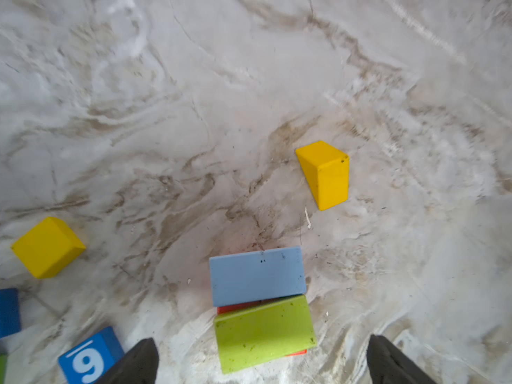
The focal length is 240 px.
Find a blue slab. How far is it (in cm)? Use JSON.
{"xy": [262, 274], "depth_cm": 15.1}
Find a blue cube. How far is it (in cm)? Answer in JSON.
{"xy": [95, 355], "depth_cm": 15.9}
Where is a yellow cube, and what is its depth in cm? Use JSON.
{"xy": [49, 247], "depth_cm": 16.7}
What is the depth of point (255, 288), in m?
0.149
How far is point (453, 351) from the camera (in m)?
0.206
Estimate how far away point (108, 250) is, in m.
0.185
